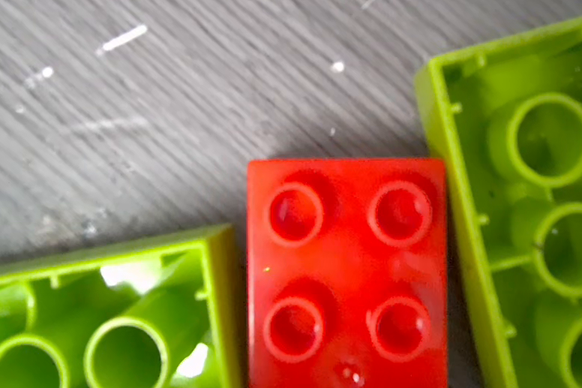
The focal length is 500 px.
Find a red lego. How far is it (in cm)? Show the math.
Pixel: (348, 221)
Edge pixels: (250, 375), (446, 374)
Size in the image = sqrt((446 - 250)^2 + (375 - 374)^2) = 196 px
Actual size: about 3.1 cm
Depth = focal length * actual size / size in the image = 500 * 3.1 / 196 = 7.9 cm
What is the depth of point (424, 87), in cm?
8.6
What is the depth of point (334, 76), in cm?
9.9
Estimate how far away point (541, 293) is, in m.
0.086
